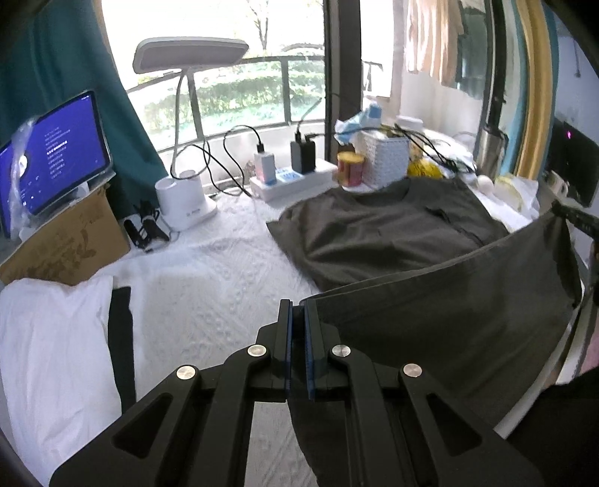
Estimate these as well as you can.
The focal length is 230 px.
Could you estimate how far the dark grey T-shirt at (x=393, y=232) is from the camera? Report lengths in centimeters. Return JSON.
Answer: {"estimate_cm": 34.8}
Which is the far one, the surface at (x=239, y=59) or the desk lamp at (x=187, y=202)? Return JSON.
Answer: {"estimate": "desk lamp at (x=187, y=202)"}
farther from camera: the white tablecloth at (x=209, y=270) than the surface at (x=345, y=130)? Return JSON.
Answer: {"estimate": false}
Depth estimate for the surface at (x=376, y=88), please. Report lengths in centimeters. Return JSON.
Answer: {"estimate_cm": 181.2}
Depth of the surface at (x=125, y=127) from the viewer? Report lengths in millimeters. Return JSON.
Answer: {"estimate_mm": 284}
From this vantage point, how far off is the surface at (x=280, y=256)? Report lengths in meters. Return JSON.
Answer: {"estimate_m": 0.325}
